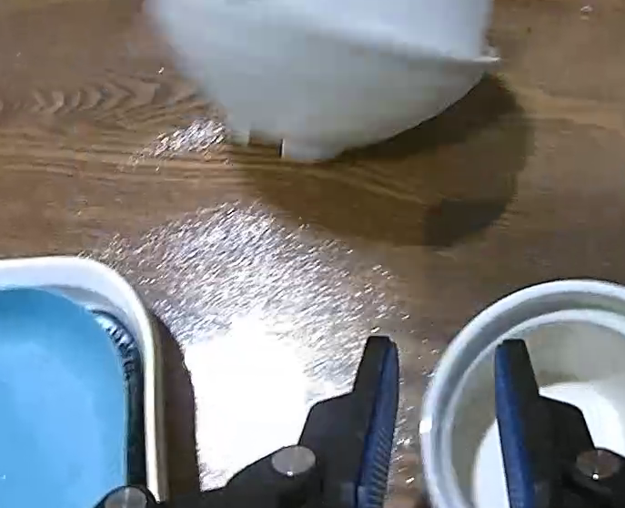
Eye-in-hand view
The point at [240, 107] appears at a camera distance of 169 millimeters.
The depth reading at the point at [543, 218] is 214 millimeters.
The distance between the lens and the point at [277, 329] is 205 millimeters.
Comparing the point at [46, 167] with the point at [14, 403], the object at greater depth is the point at [46, 167].
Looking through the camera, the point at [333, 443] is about 89 millimeters away.
